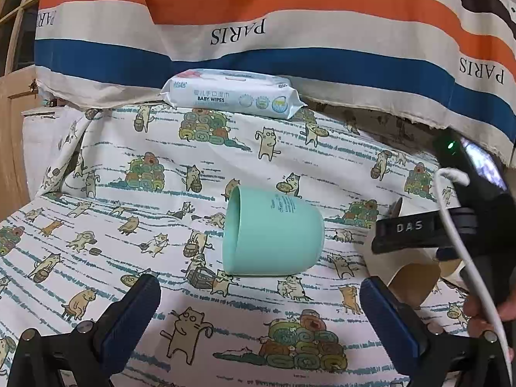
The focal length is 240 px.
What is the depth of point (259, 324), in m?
0.189
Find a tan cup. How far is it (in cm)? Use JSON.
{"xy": [410, 278], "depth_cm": 22.5}
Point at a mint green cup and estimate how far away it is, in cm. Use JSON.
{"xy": [273, 233], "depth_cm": 20.5}
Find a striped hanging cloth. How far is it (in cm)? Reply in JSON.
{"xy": [298, 27], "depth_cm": 31.8}
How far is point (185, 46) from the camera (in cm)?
34.3
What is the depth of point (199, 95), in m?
0.312
